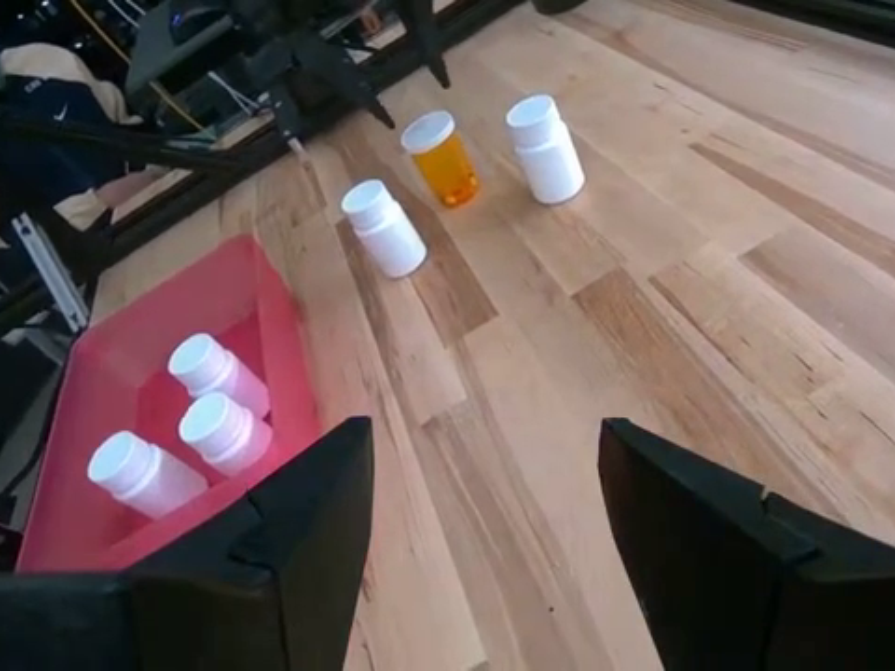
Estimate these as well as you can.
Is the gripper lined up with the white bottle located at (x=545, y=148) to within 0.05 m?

No

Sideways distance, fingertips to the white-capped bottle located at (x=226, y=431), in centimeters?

13.3 cm left

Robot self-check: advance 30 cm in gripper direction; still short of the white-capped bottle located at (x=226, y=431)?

No

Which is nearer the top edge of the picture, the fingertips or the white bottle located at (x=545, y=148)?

The white bottle located at (x=545, y=148)

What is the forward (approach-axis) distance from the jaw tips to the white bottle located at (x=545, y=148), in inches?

13.7 in

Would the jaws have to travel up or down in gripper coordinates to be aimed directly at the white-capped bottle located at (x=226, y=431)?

Down

